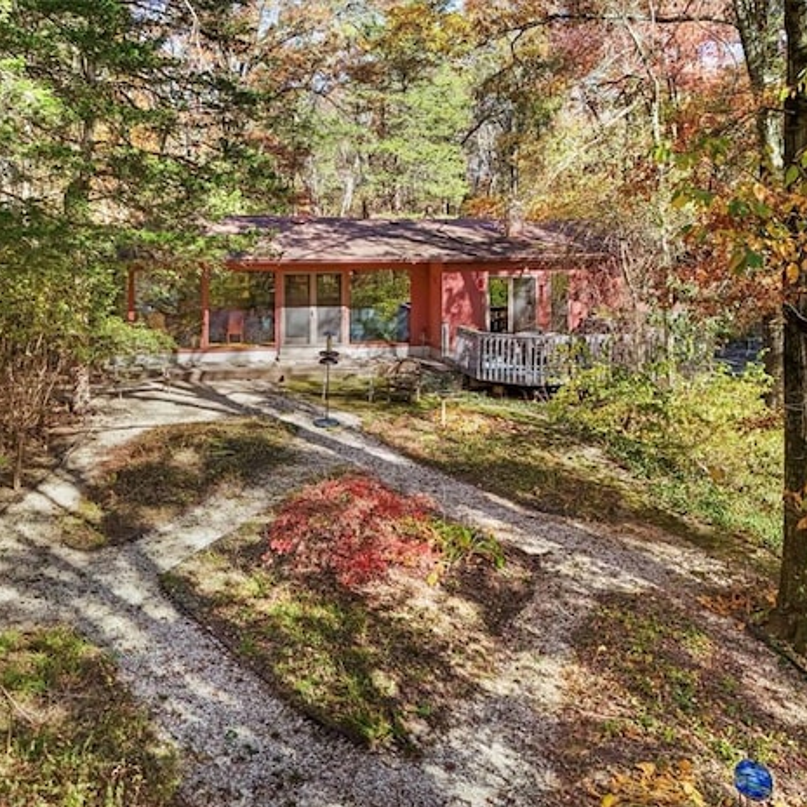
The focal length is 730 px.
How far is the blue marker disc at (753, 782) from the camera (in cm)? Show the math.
Opposite edges: (753, 759), (753, 800)
Real size ≈ 22.0 cm
Apparent size = 800 − 759 = 41 px
Depth = focal length × real size / apparent size = 730 × 22.0 / 41 = 391.7 cm
